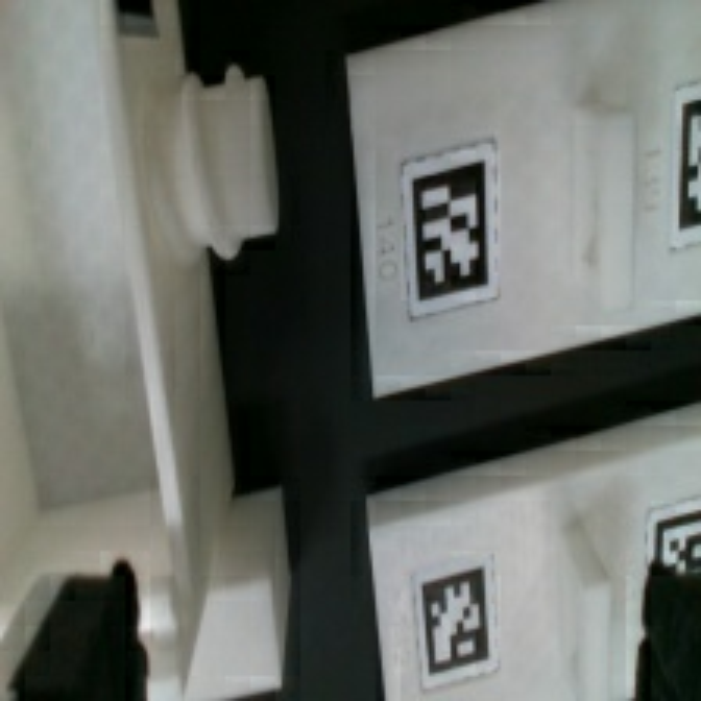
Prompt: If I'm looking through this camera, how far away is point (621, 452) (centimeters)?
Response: Estimated at 15.5 cm.

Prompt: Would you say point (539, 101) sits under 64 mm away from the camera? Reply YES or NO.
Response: NO

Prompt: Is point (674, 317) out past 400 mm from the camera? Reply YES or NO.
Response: NO

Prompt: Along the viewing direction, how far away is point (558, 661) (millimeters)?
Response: Estimated at 163 mm.

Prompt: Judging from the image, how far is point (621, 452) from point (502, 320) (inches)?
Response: 1.9 in or so.

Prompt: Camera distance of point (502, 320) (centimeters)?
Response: Depth: 14.2 cm.

